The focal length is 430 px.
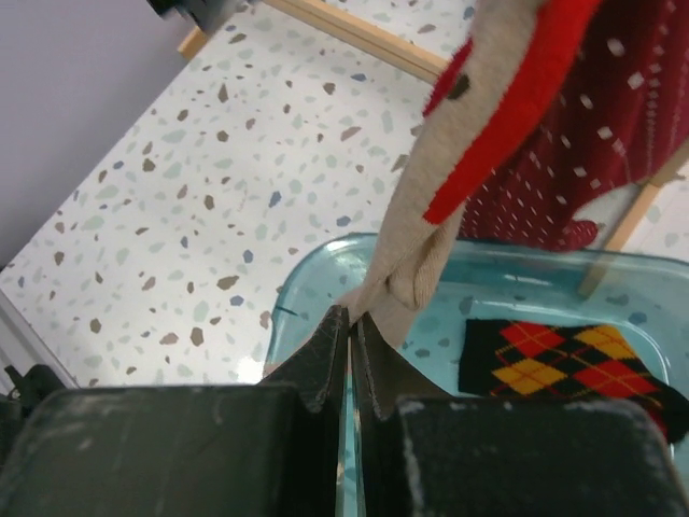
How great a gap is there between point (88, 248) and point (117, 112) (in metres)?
0.201

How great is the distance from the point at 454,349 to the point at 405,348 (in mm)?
47

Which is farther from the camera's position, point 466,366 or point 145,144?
point 145,144

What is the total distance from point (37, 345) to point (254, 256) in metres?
0.289

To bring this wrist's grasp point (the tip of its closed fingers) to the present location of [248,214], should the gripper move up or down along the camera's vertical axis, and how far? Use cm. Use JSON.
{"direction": "up", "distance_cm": 7.6}

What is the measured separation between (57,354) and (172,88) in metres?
0.375

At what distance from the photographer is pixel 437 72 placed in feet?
1.546

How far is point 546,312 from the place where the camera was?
390 mm

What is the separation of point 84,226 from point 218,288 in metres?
0.221

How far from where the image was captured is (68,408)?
3.3cm

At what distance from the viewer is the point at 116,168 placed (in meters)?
0.560

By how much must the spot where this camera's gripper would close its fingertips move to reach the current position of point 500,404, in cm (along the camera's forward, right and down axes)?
(-11.7, 1.3, -0.7)

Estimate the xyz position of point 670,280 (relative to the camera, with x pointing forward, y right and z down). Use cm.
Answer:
(31.5, 23.9, 1.2)

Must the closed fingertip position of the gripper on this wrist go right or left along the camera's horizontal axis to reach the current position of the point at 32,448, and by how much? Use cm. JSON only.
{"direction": "left", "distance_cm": 2.2}

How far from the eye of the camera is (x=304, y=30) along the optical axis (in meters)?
0.562

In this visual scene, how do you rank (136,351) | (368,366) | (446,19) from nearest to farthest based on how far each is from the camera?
(368,366), (136,351), (446,19)

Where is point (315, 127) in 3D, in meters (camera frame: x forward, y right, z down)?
(0.510, -0.045, -0.166)

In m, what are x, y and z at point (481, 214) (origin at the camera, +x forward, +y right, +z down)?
(0.276, 0.084, -0.033)

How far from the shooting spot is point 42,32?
0.476 metres

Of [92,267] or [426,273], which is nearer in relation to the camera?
[426,273]

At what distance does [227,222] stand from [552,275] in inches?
13.81

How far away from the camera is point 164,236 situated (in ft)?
1.675

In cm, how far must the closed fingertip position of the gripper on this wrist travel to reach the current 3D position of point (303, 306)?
22.7

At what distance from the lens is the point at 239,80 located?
0.560 m

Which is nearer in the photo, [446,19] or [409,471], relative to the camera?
[409,471]

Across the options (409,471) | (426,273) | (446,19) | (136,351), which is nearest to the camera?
(409,471)

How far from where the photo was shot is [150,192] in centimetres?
53.6
